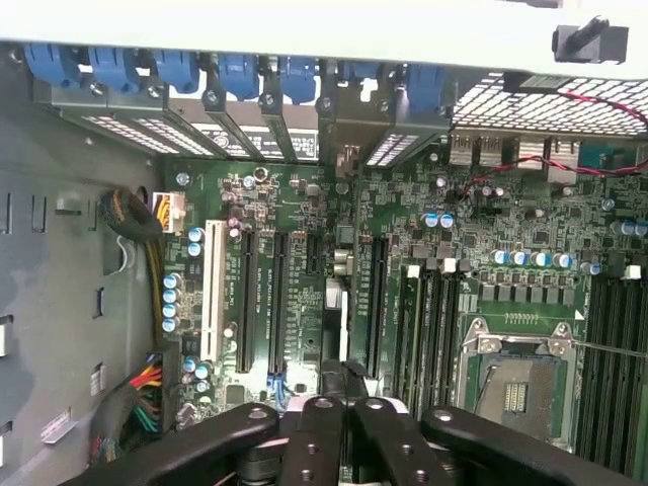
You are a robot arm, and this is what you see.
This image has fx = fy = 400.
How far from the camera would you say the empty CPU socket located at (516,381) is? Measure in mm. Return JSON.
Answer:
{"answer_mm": 257}
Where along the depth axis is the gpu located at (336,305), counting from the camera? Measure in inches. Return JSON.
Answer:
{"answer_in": 7.4}
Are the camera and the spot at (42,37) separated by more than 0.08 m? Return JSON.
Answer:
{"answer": true}
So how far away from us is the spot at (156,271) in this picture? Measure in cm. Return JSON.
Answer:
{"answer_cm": 24.7}
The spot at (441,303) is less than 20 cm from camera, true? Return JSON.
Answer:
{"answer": false}
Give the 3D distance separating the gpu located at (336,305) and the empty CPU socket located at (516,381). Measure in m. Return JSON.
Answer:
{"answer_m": 0.150}
